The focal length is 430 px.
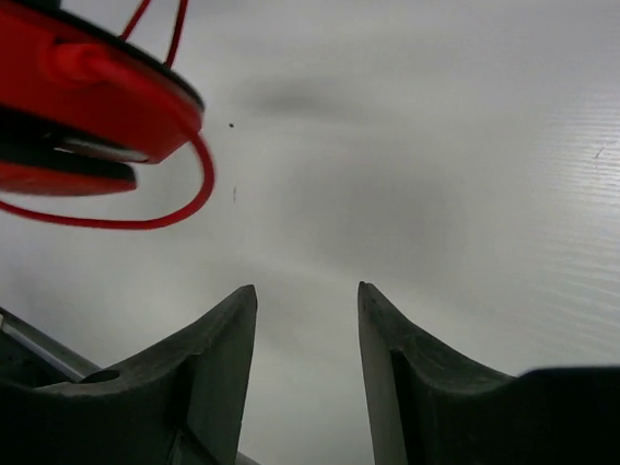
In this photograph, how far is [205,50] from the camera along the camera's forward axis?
1.297 ft

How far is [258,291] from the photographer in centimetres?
32.2

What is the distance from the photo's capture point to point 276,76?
0.34 metres

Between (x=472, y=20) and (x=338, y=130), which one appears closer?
(x=472, y=20)

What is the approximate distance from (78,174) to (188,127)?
0.109 feet

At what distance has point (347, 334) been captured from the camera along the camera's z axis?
27.9 cm

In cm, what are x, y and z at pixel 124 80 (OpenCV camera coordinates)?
(-4.3, -3.5, 10.0)

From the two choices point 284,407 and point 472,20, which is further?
point 284,407

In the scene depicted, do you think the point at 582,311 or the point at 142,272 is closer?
the point at 582,311

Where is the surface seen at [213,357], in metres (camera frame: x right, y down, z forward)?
(-0.020, 0.026, 0.088)

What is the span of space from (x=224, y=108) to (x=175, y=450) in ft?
1.11

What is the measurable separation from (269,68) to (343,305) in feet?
0.65

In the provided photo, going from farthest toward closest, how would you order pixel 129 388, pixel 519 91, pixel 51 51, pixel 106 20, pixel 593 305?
pixel 106 20 > pixel 519 91 > pixel 593 305 > pixel 51 51 > pixel 129 388

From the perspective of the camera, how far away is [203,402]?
0.08 m

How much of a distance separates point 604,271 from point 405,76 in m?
0.17

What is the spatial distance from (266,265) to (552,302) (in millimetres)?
189

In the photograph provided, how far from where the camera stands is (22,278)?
1.673ft

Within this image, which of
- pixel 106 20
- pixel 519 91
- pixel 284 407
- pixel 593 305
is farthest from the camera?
pixel 106 20

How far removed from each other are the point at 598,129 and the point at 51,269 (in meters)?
0.52

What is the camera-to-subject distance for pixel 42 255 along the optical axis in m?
0.49

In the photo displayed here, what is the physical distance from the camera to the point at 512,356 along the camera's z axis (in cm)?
22.5

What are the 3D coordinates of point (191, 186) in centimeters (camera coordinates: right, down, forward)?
(-10.2, -4.0, 37.8)

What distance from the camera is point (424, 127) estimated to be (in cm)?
27.1
